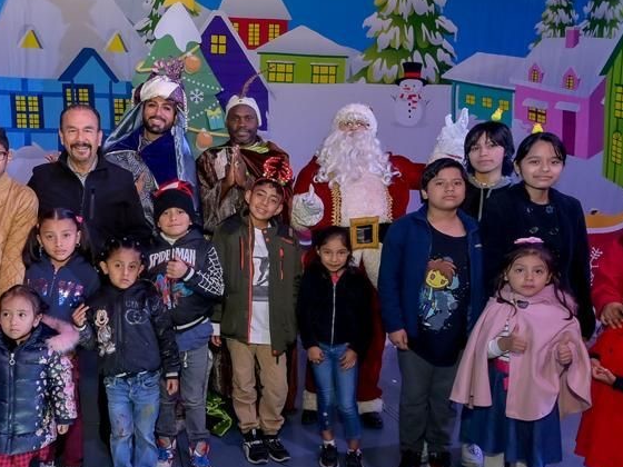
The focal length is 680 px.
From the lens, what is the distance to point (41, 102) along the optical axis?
611 centimetres

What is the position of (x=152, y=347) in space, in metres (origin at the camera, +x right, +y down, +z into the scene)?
(-0.76, 0.55, 3.19)

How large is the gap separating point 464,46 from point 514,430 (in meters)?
5.19

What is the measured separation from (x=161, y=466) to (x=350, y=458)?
101 cm

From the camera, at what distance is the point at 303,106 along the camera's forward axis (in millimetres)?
6911

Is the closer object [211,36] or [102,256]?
[102,256]

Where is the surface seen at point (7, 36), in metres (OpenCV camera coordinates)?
(-2.76, -1.80, 5.95)

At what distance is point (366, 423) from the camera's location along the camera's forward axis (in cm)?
432

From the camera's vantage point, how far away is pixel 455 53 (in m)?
7.41

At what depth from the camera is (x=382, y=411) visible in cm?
452

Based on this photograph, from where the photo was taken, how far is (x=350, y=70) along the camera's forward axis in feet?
23.2

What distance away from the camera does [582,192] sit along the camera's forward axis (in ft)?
27.0

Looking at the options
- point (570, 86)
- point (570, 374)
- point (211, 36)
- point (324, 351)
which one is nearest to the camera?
point (570, 374)

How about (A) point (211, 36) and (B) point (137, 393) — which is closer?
(B) point (137, 393)

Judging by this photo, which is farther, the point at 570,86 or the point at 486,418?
the point at 570,86

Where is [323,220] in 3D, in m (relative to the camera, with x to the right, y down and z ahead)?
(0.06, -0.08, 4.27)

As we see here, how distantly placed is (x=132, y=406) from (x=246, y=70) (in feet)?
13.7

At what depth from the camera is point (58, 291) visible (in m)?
3.10

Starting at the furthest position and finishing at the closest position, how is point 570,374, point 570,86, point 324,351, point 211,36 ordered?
point 570,86
point 211,36
point 324,351
point 570,374

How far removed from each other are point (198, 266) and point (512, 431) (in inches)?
65.2

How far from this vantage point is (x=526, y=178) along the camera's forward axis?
3.50 metres

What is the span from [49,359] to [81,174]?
3.66 ft

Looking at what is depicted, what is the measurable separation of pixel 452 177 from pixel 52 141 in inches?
167
